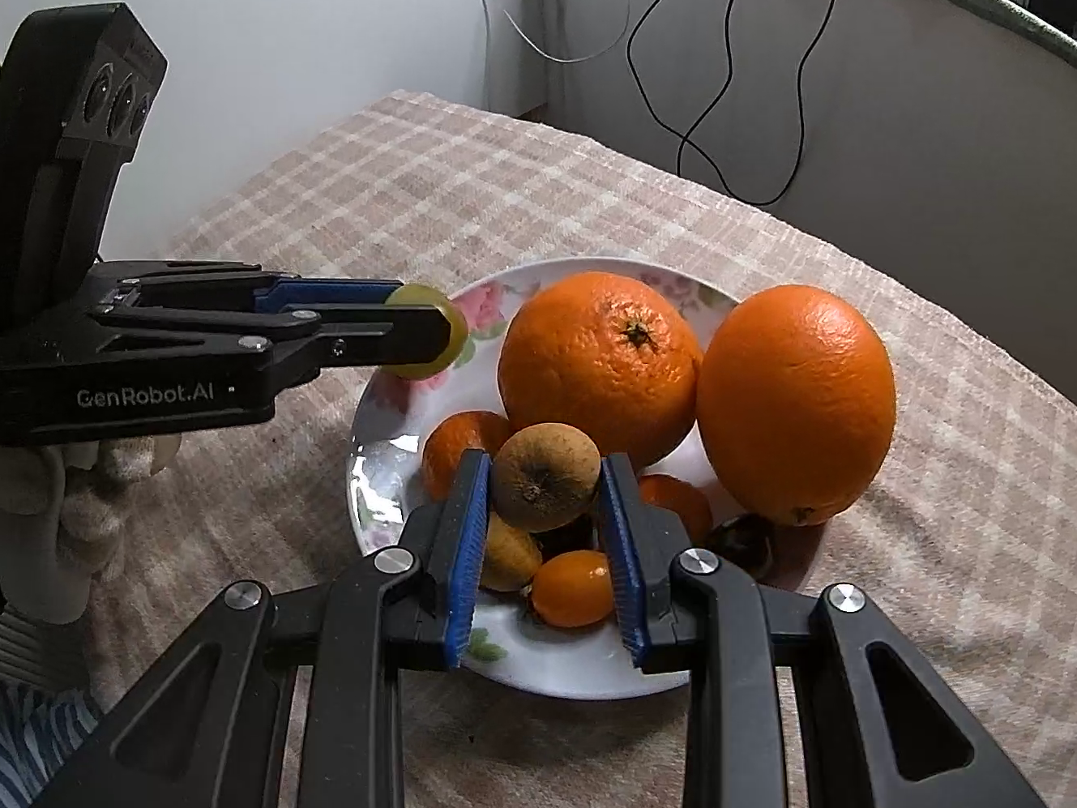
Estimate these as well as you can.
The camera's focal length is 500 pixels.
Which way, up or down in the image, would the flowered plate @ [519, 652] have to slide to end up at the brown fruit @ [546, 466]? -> up
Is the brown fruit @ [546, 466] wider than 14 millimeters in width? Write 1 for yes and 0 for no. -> 1
